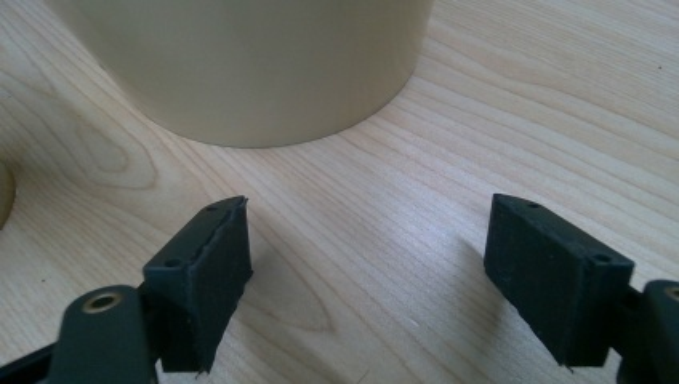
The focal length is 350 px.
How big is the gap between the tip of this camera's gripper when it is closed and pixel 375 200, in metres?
0.006

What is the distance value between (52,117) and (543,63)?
201 millimetres

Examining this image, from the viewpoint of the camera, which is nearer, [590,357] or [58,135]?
[590,357]

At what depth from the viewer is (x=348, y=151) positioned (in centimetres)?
12.5

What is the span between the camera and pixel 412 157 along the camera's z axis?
0.406 ft

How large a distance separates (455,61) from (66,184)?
0.512ft

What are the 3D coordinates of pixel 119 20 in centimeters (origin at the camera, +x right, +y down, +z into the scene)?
(-5.3, -4.2, 8.4)

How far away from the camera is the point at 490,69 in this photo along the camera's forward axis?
146 mm

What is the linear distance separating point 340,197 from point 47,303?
0.09 meters

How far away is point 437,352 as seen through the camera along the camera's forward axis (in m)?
0.09

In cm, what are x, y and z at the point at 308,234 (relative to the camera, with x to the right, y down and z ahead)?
(-1.0, 1.3, 10.9)

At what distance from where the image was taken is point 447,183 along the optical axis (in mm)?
118

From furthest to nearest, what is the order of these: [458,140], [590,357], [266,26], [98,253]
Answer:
[458,140]
[98,253]
[266,26]
[590,357]

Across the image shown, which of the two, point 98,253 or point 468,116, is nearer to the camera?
point 98,253

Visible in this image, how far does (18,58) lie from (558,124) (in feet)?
0.74

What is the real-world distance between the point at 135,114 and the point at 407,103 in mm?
106

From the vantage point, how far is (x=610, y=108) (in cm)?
13.6

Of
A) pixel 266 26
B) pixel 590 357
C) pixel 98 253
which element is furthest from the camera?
pixel 98 253

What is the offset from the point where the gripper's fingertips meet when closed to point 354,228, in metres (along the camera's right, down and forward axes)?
(-0.004, 0.005, -0.002)

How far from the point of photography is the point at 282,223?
0.11 metres

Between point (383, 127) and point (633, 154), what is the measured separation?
90 millimetres

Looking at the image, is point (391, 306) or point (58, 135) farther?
point (58, 135)

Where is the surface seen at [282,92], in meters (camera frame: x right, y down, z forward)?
(-0.017, -0.030, 0.104)

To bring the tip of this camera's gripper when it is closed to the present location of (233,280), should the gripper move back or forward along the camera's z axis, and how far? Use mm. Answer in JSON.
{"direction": "back", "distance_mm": 36}

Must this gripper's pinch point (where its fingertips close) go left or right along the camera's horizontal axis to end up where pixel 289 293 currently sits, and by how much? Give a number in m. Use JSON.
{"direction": "left", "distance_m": 0.023}

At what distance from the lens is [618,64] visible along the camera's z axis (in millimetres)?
148

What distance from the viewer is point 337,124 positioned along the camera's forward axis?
125 mm
